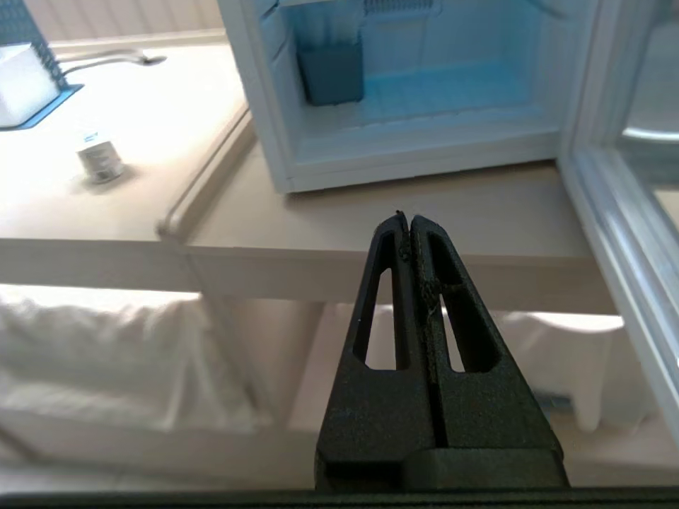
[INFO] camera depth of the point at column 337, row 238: 532 mm.
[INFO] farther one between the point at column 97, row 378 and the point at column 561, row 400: The point at column 97, row 378.
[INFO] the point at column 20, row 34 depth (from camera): 924 mm.
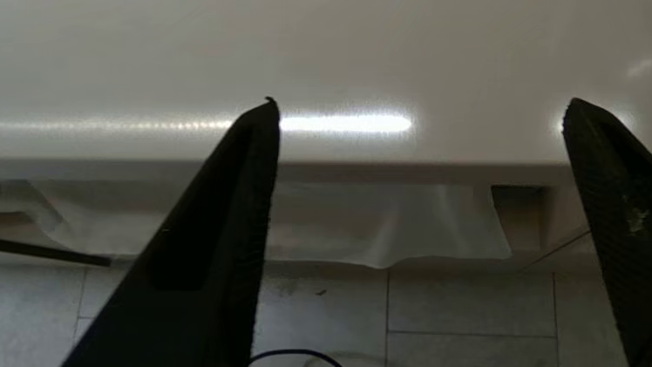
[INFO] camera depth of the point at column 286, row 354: 1195 mm.
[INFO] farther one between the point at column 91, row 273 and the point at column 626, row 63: The point at column 91, row 273.
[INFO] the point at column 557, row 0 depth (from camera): 286 mm.
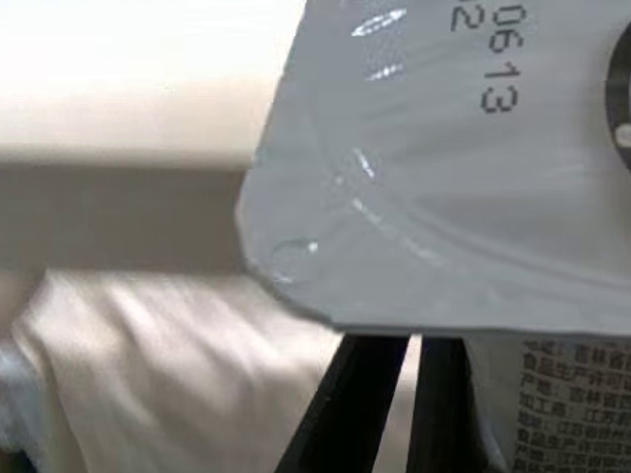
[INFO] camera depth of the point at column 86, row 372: 958 mm.
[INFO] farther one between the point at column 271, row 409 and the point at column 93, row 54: The point at column 271, row 409.
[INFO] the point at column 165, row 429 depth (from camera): 946 mm.
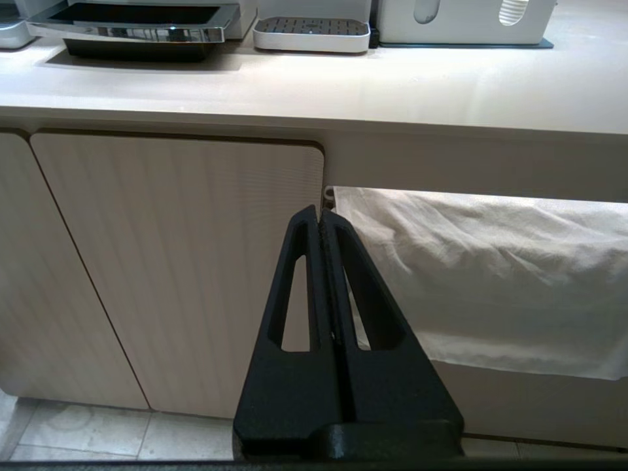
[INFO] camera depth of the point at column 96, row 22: 615 mm.
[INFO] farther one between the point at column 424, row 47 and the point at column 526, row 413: The point at column 526, row 413.
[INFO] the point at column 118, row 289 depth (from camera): 775 mm.
